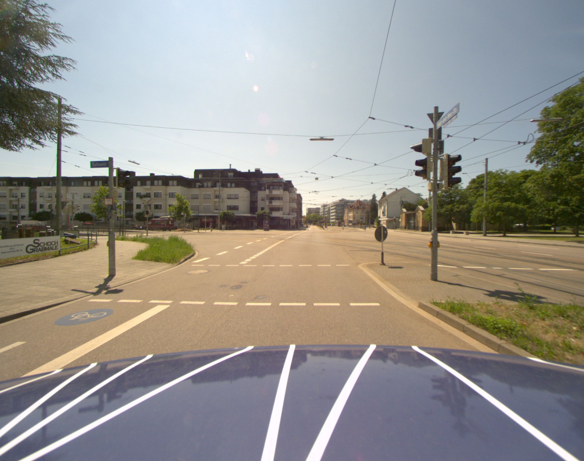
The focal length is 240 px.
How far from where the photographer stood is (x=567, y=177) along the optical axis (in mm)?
17634

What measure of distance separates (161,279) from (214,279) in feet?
5.78

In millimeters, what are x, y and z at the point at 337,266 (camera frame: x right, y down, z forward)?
(1840, 1473, 9719)

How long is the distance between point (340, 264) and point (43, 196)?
262 ft

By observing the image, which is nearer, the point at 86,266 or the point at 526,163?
the point at 86,266

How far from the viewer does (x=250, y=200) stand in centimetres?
6254

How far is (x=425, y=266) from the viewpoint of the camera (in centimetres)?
974

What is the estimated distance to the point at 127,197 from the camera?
185 feet

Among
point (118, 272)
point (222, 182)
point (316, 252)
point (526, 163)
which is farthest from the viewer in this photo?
point (222, 182)

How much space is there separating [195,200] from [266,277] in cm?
5671

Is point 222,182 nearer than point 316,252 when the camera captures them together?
No

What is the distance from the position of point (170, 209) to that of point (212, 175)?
18.2 meters

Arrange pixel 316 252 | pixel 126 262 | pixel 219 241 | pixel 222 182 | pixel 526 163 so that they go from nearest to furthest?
pixel 126 262
pixel 316 252
pixel 219 241
pixel 526 163
pixel 222 182

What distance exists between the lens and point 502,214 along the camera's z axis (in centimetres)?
2825

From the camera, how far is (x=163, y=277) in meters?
7.93

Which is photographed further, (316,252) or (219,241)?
(219,241)

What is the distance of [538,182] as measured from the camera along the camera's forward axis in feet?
64.4

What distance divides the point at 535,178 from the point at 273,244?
22826 mm

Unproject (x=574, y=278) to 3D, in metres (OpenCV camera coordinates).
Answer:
(9.07, 1.55, 7.64)

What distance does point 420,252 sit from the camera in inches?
579

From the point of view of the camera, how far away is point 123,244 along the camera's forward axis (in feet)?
54.9

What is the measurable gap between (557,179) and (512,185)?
14.1 metres

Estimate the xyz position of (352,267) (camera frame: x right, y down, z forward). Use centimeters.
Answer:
(236, 147, 938)
